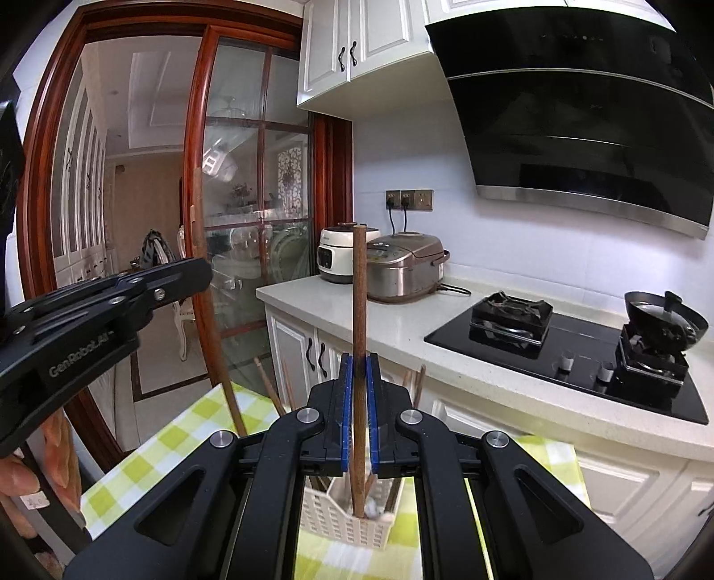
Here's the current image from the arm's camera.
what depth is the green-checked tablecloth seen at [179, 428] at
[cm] 43.3 centimetres or so.
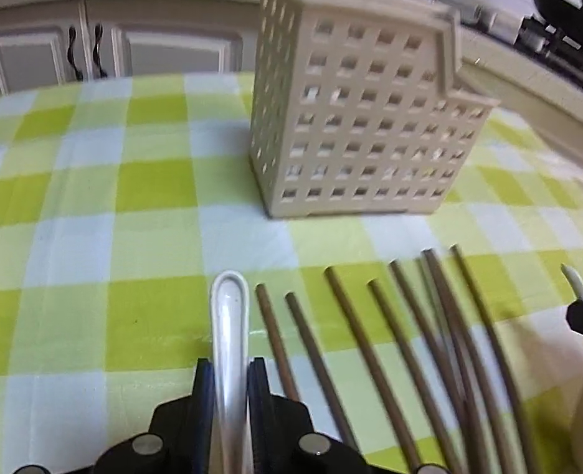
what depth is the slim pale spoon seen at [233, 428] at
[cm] 11.2 centimetres or so.
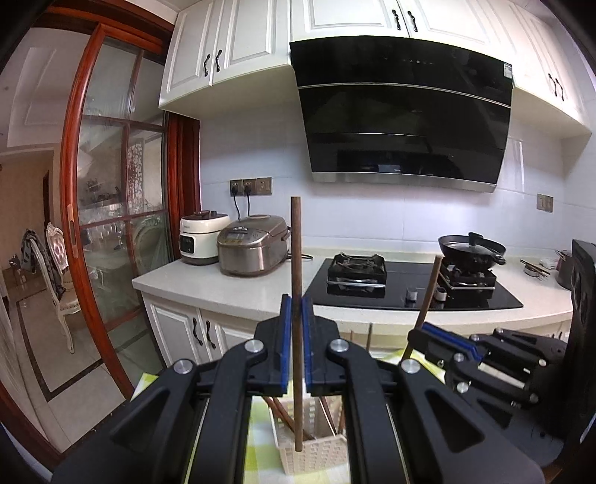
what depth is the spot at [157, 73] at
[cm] 87.4 centimetres or so.
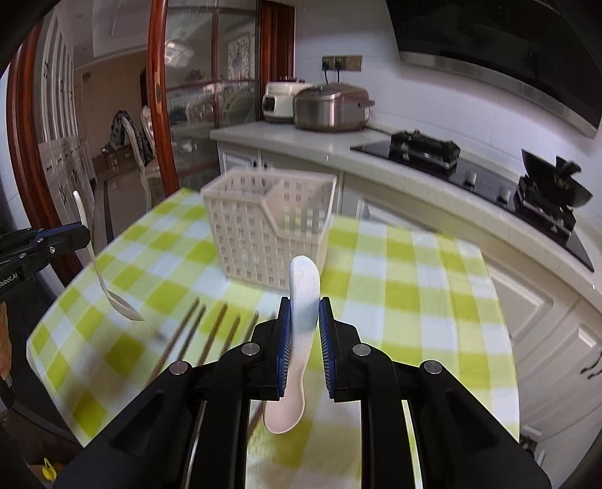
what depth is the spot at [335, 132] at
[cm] 83.8 centimetres or so.
